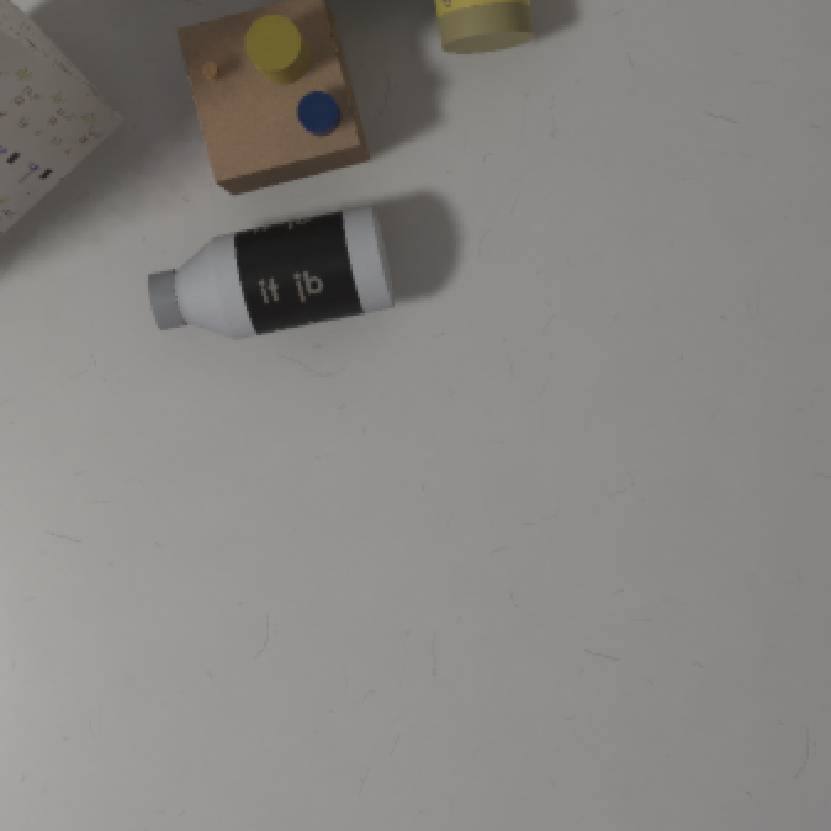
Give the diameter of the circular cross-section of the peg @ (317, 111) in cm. 2
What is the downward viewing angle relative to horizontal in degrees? 86
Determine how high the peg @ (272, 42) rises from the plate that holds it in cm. 4
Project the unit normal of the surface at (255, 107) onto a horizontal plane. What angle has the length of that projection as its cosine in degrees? 90
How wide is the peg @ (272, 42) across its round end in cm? 3
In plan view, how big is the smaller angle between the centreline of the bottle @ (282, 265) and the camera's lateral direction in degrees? 11
